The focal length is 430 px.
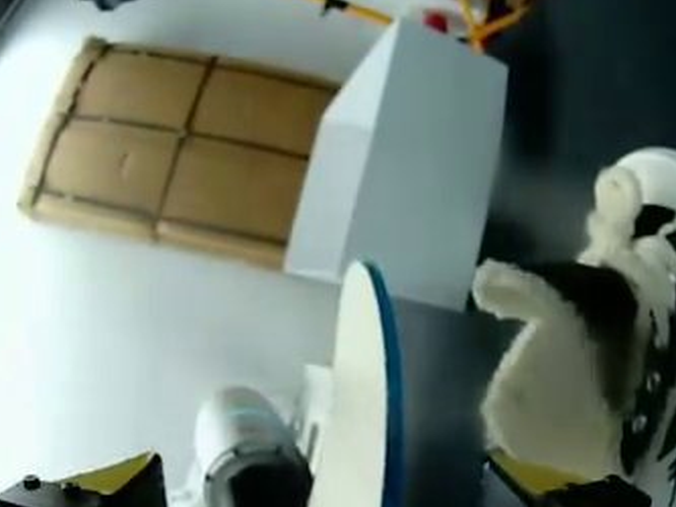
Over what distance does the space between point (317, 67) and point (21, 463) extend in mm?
2090

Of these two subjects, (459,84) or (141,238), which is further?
(141,238)

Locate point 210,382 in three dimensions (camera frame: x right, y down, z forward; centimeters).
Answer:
(-47.1, 46.5, 148.2)

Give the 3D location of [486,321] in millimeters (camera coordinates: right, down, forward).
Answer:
(139, 61, 385)

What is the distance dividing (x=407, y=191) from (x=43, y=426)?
162.1cm

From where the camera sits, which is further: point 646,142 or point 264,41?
point 264,41

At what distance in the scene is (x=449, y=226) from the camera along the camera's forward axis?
42.0 centimetres

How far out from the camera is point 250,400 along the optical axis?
1.372 ft

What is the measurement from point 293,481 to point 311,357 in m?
1.33

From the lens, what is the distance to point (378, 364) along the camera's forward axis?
0.445ft

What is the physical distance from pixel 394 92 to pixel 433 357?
0.932 ft

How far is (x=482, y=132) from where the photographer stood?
433mm

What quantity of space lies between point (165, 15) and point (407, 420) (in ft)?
6.72

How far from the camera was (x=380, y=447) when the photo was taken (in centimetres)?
11.7

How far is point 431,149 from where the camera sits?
41.6cm

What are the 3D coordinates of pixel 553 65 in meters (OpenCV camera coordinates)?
(0.212, -0.194, 0.363)

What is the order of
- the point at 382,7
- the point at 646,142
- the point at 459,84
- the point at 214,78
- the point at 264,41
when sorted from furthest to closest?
the point at 382,7, the point at 264,41, the point at 214,78, the point at 459,84, the point at 646,142

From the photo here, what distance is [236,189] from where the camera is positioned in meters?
1.52

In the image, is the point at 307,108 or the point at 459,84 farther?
the point at 307,108

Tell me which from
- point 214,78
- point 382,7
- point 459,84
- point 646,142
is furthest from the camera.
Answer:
point 382,7

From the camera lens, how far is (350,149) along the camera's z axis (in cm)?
67.1

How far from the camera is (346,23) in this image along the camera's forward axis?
75.48 inches

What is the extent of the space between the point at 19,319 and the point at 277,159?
46.57 inches
